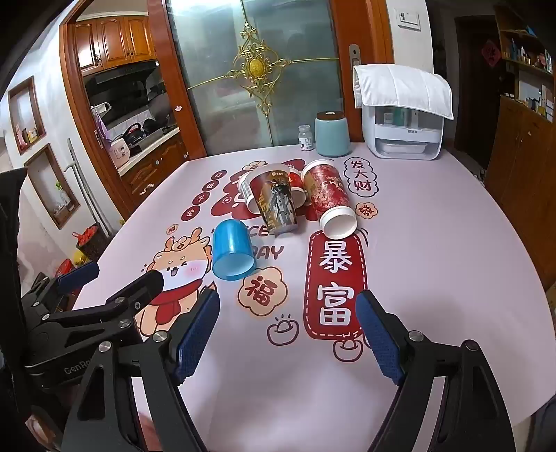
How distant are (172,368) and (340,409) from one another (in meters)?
0.229

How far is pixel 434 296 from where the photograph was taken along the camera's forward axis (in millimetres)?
268

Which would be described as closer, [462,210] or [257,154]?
[462,210]

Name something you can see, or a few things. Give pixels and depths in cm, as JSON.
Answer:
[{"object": "red banner", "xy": [335, 289], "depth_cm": 31.4}]

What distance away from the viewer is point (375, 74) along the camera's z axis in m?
0.413

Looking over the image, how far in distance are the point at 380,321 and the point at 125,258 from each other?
59.8cm

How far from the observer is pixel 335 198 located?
0.362 meters

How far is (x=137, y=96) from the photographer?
59.64 inches

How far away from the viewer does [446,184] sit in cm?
46.0

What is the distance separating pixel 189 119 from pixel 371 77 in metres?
0.718

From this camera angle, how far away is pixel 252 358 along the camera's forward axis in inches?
10.03

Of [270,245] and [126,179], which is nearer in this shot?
[270,245]

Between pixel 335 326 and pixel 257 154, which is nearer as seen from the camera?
pixel 335 326

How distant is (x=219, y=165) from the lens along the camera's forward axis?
0.732m

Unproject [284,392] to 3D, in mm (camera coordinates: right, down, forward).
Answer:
(-4, 192, 216)

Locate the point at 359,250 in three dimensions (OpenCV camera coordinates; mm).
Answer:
(126, 21, 359)

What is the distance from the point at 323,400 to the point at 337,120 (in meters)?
0.654

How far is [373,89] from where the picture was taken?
43.1 centimetres
